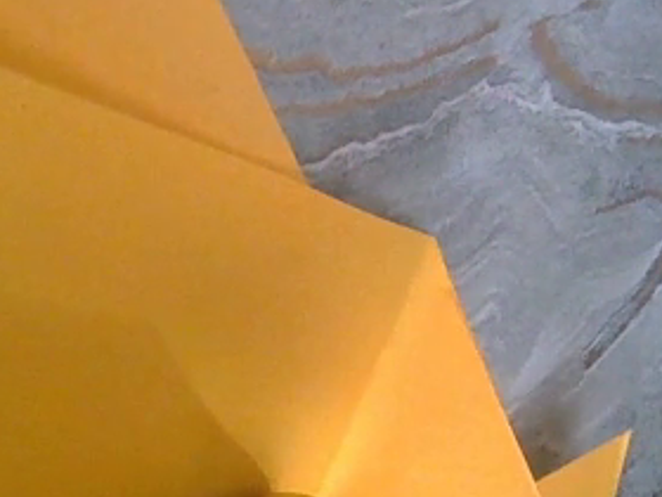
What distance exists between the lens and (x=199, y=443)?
0.082 meters

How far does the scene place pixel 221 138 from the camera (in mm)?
75

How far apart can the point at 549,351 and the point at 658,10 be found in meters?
0.045

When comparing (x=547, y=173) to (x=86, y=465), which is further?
(x=547, y=173)

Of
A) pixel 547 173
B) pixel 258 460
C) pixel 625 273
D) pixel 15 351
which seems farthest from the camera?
pixel 625 273

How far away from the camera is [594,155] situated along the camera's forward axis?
117 mm

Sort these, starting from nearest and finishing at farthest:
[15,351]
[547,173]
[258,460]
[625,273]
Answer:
1. [15,351]
2. [258,460]
3. [547,173]
4. [625,273]

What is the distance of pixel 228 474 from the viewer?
3.38 inches

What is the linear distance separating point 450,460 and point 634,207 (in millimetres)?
43

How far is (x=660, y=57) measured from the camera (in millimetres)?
121

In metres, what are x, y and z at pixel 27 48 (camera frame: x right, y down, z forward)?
(-0.021, -0.014, 0.061)

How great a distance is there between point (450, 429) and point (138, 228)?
52 millimetres

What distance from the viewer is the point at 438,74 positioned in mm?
93

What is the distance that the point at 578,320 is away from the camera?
0.413ft

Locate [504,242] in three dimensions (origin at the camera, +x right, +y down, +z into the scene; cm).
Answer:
(2.0, -0.1, 10.9)

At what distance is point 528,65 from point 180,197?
0.155ft

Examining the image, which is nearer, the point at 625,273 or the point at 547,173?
the point at 547,173

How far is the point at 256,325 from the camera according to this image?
82mm

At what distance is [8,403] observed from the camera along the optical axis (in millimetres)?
68

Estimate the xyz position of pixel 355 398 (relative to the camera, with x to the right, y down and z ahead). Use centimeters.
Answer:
(0.2, 1.5, 9.5)

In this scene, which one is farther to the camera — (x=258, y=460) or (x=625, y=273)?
(x=625, y=273)

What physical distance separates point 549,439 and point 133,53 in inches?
3.41
